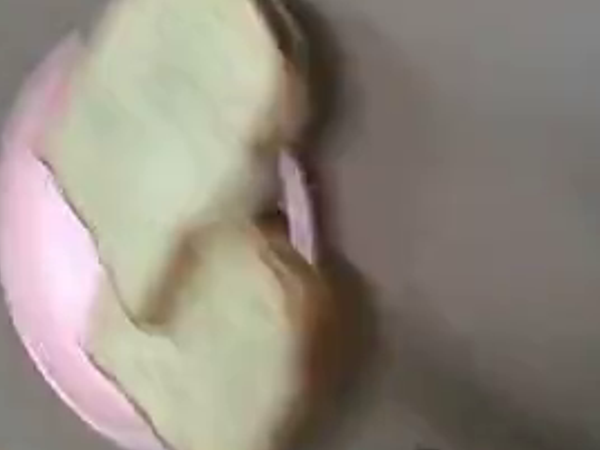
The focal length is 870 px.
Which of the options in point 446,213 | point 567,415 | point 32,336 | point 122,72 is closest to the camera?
point 567,415

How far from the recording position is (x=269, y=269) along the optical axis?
331mm

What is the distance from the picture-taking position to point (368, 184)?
36.0 centimetres

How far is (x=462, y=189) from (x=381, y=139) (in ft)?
0.131

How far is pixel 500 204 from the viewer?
328 mm

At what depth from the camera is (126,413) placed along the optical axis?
1.370 feet

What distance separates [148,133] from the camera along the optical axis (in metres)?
0.360

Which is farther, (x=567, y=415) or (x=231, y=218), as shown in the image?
(x=231, y=218)

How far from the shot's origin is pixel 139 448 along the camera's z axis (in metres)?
0.405

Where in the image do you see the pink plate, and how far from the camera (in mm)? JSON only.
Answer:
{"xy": [45, 254], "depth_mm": 455}

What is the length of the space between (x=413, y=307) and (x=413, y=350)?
17 millimetres

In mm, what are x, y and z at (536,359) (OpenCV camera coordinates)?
(85, 49, 325)

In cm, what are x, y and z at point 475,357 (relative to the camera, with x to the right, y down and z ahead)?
(6.6, 5.0, 33.8)

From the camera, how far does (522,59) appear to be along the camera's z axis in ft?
1.048

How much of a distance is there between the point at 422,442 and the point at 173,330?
0.369ft

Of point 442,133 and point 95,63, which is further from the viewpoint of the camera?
point 95,63

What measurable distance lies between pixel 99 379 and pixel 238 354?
0.407 ft

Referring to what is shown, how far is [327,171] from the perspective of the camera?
1.213 ft
